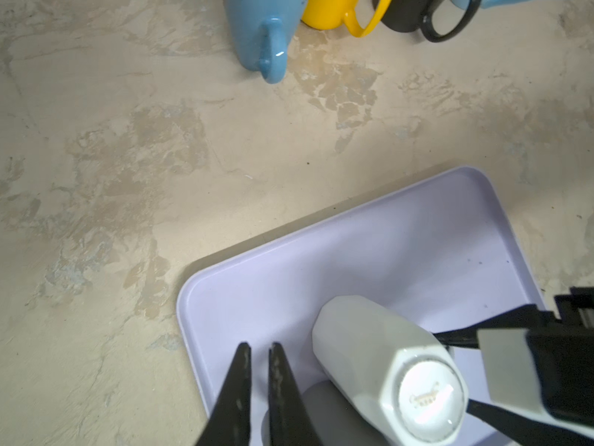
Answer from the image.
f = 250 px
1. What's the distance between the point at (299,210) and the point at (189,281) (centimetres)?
Around 13.4cm, point to point.
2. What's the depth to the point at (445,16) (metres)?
About 0.359m.
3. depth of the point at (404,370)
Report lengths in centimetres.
Its depth is about 16.9cm.
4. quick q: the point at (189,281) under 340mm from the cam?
Yes
